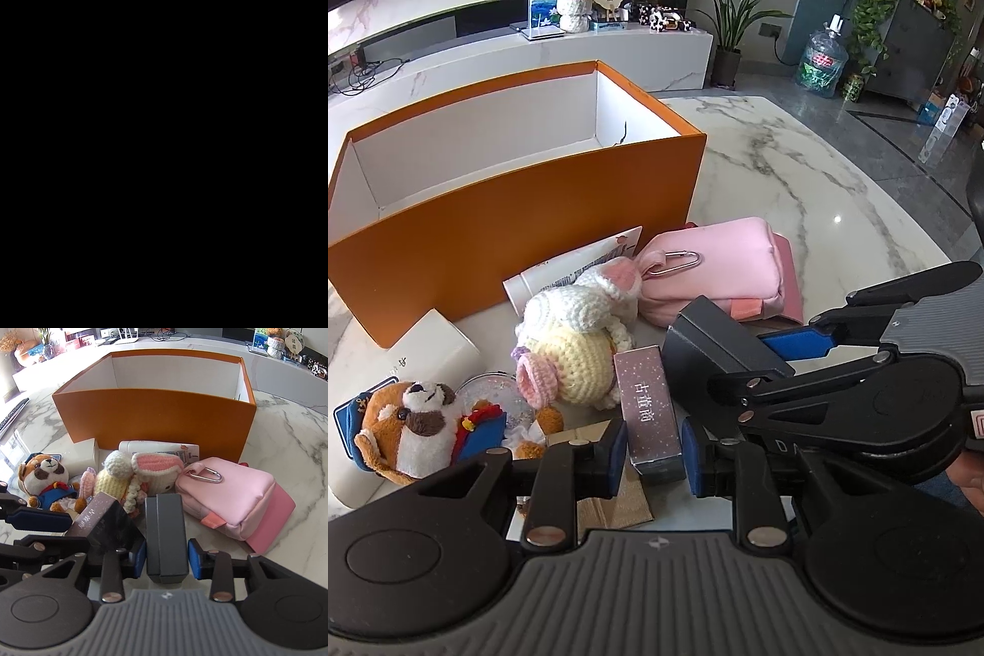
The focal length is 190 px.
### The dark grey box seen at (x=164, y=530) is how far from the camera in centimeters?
14.4 cm

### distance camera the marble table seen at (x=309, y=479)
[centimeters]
26.5 cm

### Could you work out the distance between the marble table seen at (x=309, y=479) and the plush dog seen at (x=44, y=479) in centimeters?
41.6 cm

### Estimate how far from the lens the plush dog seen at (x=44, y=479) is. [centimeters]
20.5 cm

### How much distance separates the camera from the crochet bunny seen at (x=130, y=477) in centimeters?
20.0 cm

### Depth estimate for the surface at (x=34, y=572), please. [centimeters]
7.7 cm

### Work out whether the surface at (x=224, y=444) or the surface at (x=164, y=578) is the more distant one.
the surface at (x=224, y=444)

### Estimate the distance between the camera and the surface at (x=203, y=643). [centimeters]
3.4 cm

